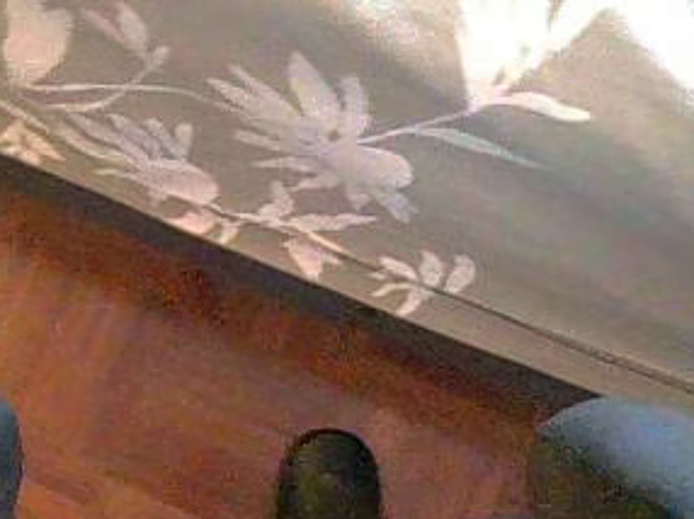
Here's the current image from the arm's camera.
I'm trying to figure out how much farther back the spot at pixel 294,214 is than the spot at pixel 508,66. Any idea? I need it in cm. 13.1
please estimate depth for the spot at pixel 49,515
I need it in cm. 64.4
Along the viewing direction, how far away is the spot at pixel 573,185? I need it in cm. 33.4
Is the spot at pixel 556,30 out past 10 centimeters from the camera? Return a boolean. True
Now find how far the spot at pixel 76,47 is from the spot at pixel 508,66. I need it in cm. 15.9
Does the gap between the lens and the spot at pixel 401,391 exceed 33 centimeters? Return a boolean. True
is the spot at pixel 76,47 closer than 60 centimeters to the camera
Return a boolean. True
